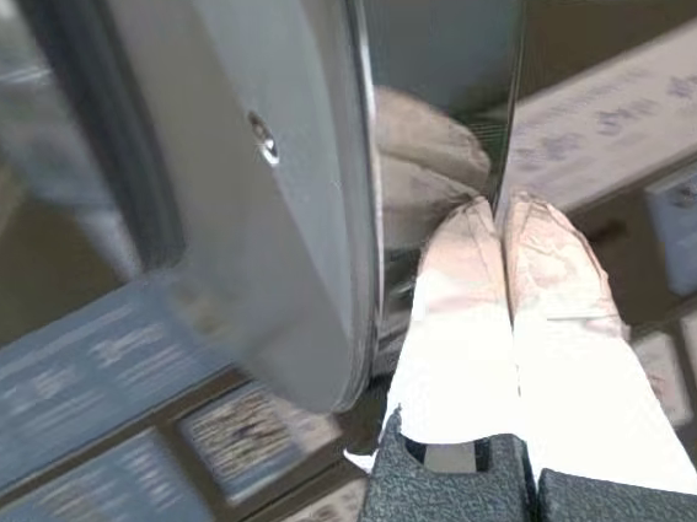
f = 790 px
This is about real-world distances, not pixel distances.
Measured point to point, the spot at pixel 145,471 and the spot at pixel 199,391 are 76 millimetres apart.
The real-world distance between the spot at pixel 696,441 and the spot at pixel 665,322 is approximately 142 millimetres.
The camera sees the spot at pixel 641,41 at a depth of 571 millimetres.
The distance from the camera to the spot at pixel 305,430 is 658 millimetres.
